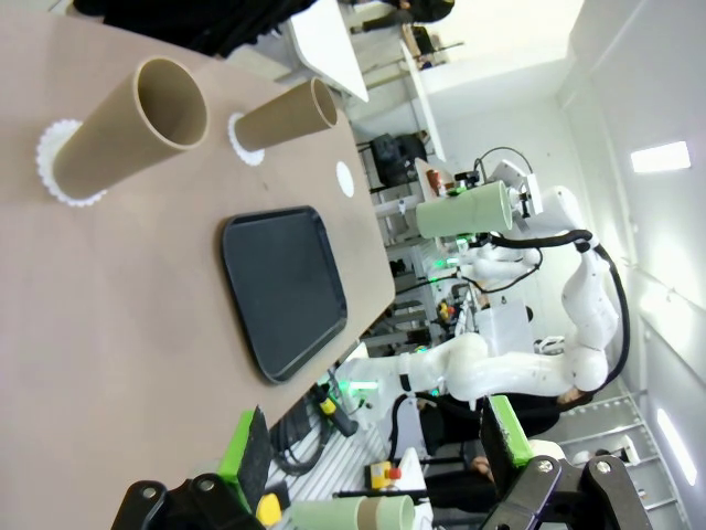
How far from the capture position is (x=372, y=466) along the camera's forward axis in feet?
3.718

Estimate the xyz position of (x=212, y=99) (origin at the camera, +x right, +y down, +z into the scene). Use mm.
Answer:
(-225, -276, 581)

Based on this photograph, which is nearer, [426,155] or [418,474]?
[418,474]

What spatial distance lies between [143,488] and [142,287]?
0.370 metres

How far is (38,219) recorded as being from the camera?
0.293m

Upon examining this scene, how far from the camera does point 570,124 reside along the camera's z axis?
437.8 centimetres

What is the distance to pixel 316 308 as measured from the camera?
75.8 centimetres

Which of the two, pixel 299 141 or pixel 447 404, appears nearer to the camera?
pixel 299 141

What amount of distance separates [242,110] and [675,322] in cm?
360.4

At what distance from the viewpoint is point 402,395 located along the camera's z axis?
1162mm

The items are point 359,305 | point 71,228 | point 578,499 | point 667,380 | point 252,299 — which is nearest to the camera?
point 578,499

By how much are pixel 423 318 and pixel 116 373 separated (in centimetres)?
248.9

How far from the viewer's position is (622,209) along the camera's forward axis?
11.181 feet

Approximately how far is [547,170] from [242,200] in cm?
509.0

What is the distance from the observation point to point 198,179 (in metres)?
0.524

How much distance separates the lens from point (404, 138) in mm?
3369

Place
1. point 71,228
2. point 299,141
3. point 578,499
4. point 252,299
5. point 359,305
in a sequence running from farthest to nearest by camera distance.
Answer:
point 359,305
point 299,141
point 252,299
point 71,228
point 578,499

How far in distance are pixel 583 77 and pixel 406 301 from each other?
125.08 inches

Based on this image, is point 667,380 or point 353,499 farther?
point 667,380

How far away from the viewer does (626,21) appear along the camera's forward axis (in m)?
2.125

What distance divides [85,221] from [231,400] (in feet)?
0.948

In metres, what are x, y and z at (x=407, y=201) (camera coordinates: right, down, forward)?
(0.330, -0.419, 2.368)

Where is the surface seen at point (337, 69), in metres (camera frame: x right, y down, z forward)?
(-0.052, -0.681, 1.238)
